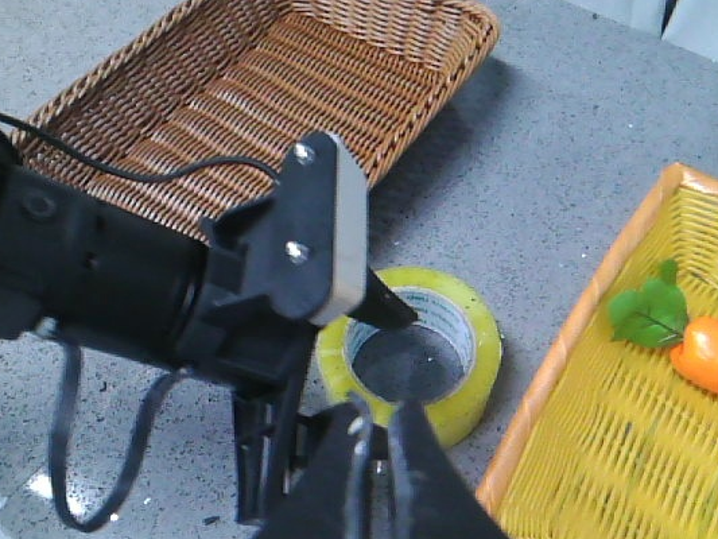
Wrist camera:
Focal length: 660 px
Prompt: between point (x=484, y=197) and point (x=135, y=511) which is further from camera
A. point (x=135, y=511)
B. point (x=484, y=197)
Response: B

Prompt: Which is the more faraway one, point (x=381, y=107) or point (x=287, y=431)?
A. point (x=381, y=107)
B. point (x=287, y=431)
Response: A

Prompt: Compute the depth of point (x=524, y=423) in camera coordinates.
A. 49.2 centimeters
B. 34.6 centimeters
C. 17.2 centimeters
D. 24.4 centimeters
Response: B

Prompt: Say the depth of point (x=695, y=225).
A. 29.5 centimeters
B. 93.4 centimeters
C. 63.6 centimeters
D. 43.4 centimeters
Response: D

